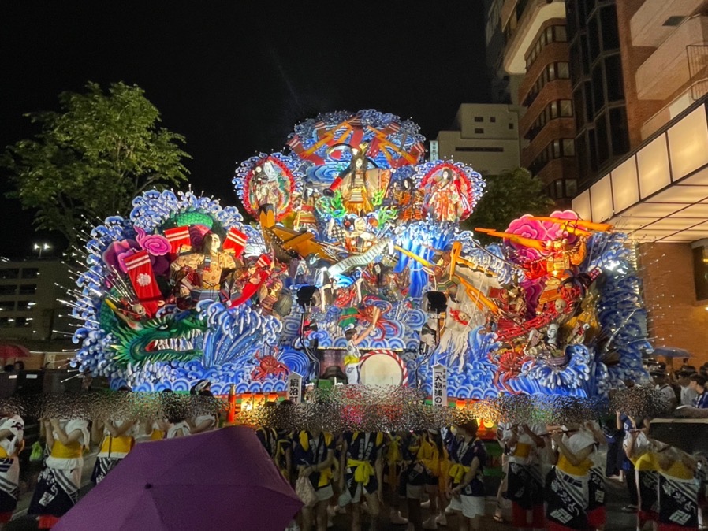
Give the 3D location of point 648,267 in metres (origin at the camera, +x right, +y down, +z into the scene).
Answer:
(8.52, 0.06, 16.22)

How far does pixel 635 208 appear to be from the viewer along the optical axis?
44.5 ft

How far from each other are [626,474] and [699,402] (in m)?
1.47

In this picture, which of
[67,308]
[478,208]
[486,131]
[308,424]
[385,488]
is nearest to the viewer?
[308,424]

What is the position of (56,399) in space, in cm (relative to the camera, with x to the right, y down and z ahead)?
(-333, 151, 627)

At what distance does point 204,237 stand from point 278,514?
12087 mm

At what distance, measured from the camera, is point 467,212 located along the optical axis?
1683 cm

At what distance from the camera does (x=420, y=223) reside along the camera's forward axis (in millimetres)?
16016

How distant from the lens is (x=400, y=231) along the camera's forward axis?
15.9 metres

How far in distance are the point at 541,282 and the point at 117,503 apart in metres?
13.3

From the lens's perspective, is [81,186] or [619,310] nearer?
[619,310]

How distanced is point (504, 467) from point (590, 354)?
5.88 m

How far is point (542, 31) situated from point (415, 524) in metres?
30.8

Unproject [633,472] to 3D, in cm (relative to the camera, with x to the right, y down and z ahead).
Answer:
(367, 272, 737)

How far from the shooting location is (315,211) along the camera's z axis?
17.0m

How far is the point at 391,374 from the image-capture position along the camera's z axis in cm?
1463

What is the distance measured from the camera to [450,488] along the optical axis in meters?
6.30

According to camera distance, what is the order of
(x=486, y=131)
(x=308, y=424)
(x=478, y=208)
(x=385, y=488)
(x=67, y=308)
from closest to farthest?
(x=308, y=424) < (x=385, y=488) < (x=478, y=208) < (x=67, y=308) < (x=486, y=131)

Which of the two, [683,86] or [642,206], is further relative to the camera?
[683,86]

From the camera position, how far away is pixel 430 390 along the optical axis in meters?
14.0

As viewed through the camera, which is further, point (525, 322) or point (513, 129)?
point (513, 129)

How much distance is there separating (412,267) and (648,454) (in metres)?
10.6

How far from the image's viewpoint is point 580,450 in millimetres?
5043
